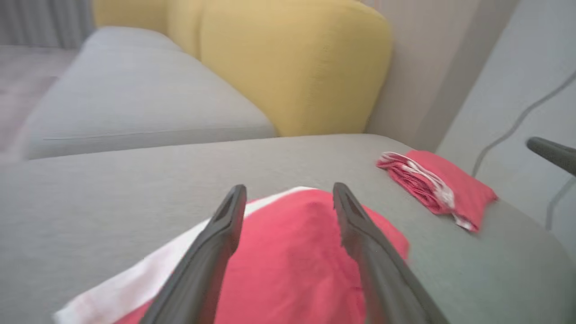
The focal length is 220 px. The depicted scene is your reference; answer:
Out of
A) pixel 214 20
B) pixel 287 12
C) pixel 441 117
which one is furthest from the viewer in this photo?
pixel 214 20

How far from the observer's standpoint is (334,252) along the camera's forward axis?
0.562ft

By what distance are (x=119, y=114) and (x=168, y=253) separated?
1.449 ft

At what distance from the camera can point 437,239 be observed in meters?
0.287

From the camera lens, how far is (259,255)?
0.516 ft

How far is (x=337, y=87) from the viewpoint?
617 millimetres

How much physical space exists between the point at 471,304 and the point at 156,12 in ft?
9.715

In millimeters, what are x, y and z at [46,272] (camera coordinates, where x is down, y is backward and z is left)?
(79, -160, 189)

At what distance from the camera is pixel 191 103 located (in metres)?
0.579

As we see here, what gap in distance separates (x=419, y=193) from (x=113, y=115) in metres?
0.624

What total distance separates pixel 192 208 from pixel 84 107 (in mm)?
448

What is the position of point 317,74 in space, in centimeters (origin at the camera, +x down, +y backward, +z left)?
(-25.8, -58.1, -7.8)

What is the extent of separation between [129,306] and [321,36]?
0.623m

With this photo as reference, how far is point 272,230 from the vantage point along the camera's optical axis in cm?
16.6

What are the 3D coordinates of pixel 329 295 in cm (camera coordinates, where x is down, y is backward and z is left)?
(8.4, -14.7, -2.8)

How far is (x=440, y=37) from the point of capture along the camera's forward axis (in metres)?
0.587

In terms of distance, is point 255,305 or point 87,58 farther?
point 87,58

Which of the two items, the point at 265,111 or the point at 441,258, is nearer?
the point at 441,258

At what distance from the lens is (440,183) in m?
0.347

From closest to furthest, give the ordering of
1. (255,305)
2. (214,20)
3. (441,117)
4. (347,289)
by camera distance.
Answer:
(255,305)
(347,289)
(441,117)
(214,20)

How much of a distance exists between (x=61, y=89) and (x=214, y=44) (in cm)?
74.9

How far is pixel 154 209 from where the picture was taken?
0.232 metres

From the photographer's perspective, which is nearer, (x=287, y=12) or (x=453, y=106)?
(x=287, y=12)
